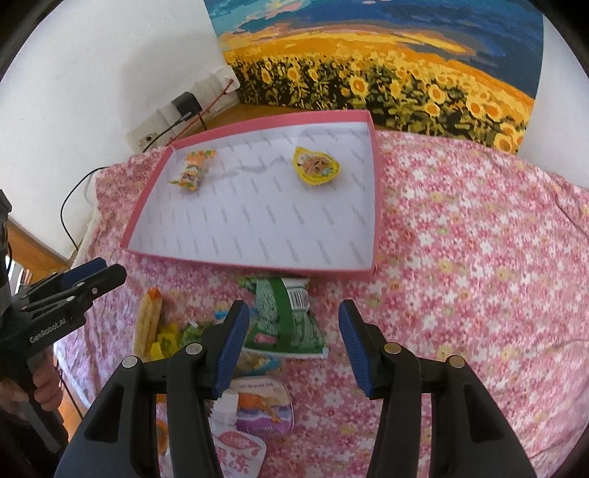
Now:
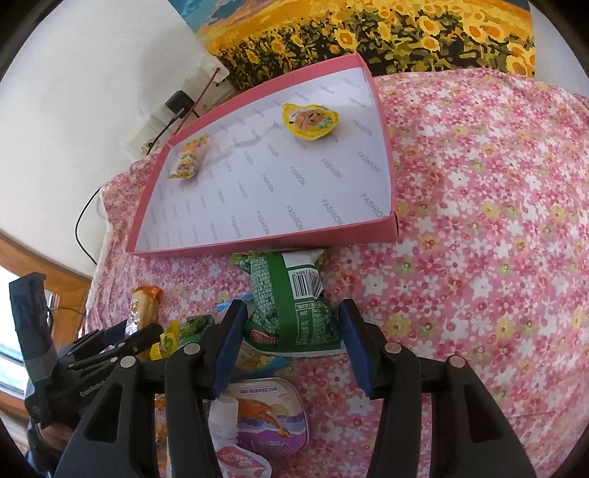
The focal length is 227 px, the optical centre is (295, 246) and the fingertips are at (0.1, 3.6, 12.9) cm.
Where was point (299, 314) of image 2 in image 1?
[295, 320]
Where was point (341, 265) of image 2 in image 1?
[326, 293]
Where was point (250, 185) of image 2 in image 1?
[253, 211]
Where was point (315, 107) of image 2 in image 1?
[321, 155]
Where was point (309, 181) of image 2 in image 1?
[307, 221]
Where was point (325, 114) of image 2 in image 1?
[329, 163]
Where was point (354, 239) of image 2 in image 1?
[339, 277]
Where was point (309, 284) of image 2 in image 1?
[303, 300]
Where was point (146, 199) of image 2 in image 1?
[144, 198]
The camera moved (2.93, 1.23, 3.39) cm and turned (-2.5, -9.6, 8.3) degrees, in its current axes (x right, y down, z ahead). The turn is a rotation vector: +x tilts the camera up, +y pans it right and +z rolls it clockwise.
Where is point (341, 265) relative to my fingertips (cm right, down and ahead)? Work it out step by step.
Match in image 1: (326, 293)
Lens distortion: small
With the camera's turn undone = (326, 293) rotated by (2.5, 9.6, -8.3) degrees = (372, 277)
Disparity in x = 372 - 341 = 31 px
Pixels from centre = 372 - 295 = 77 px
Depth = (focal length * move right - pixels from centre * move ahead) / disparity = (227 * 2.93 - 77 * 3.39) / 31 = (665.11 - 261.03) / 31 = 404.08 / 31 = 13.0 cm
Right of the camera = (x - centre x) * depth / focal length = (341 - 295) * 13.0 / 227 = 2.6 cm
Down from the camera = (y - centre y) * depth / focal length = (265 - 246) * 13.0 / 227 = 1.1 cm
From the fingertips = (right, down, depth) - fingertips = (2.6, 1.1, 13.0) - (0.1, 3.6, 12.9) = (2.5, -2.5, 0.1) cm
Between the fingers? no
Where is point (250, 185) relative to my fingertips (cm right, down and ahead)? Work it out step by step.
Match in image 1: (253, 211)
Lens distortion: small
With the camera's turn undone = (253, 211) rotated by (2.5, 9.6, -8.3) degrees = (286, 205)
Disparity in x = 286 - 250 = 36 px
Pixels from centre = 286 - 295 = -9 px
Depth = (focal length * move right - pixels from centre * move ahead) / disparity = (227 * 2.93 - (-9) * 3.39) / 36 = (665.11 - (-30.51)) / 36 = 695.62 / 36 = 19.3 cm
Right of the camera ≈ -4.0 cm
Down from the camera ≈ -5.5 cm
From the fingertips = (right, down, depth) - fingertips = (-4.0, -5.5, 19.3) - (0.1, 3.6, 12.9) = (-4.1, -9.1, 6.4) cm
Between the fingers? no
